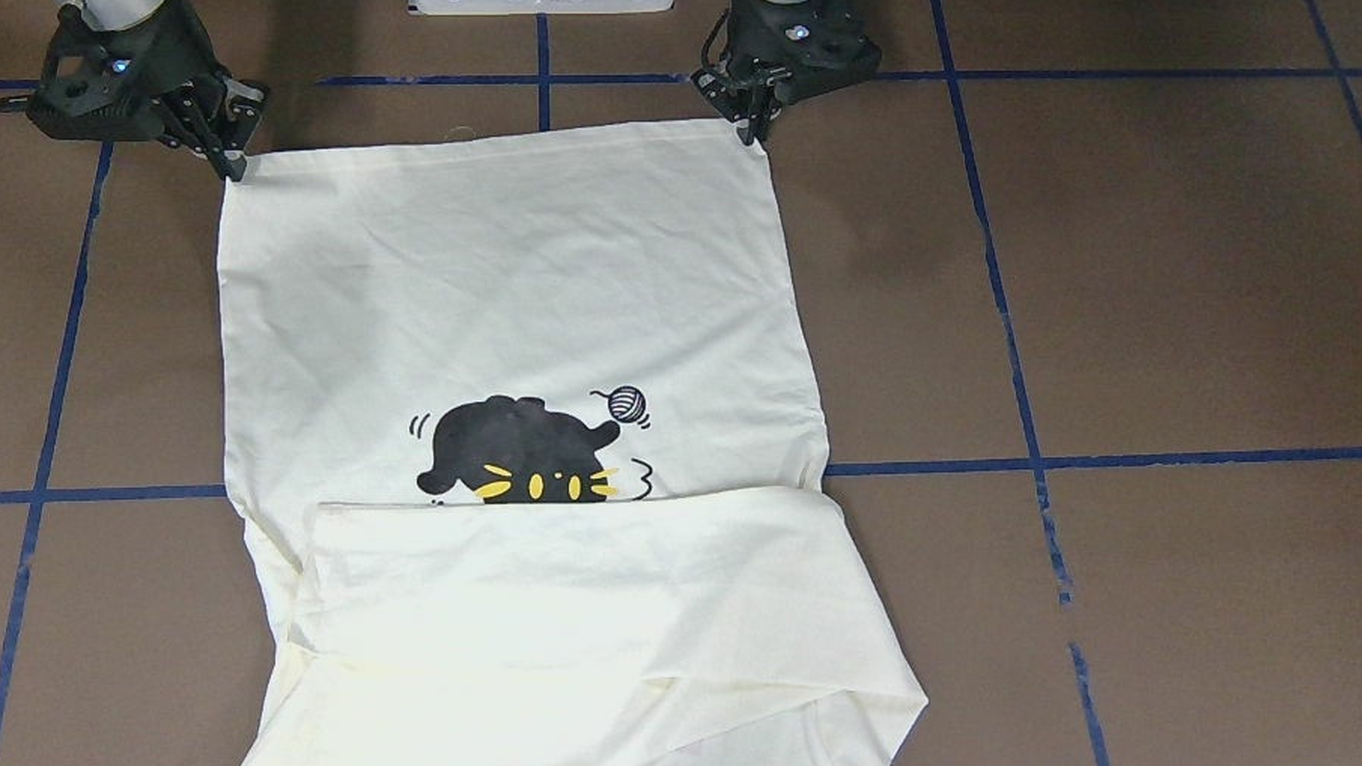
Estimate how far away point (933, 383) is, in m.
0.884
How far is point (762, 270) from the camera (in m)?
0.922
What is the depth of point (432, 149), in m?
0.955
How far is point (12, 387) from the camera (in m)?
0.847
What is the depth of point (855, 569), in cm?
78.5
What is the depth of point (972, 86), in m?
1.020
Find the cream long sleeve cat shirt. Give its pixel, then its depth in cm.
(560, 572), 79.8 cm
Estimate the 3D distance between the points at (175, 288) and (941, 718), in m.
0.709
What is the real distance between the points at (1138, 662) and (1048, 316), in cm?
29.7
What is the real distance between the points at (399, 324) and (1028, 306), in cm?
55.1
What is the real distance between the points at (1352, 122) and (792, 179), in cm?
56.6
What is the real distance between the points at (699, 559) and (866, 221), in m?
0.357
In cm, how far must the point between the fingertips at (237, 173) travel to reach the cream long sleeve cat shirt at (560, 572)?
42.3
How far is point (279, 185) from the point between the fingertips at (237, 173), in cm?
4.1
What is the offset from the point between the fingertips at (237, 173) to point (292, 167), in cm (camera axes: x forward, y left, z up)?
4.5, -3.2, 1.3
